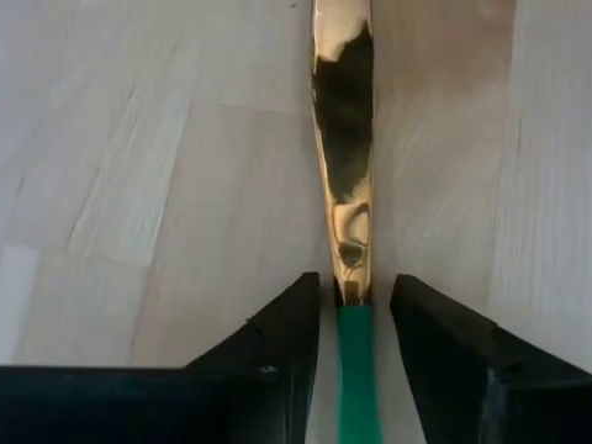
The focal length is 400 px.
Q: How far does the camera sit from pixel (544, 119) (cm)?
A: Around 11.6 cm.
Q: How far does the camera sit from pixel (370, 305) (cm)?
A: Around 10.2 cm.
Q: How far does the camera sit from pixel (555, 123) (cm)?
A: Around 11.5 cm.
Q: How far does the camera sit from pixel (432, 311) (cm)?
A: Around 8.1 cm.
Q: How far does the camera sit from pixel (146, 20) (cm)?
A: Around 13.1 cm.
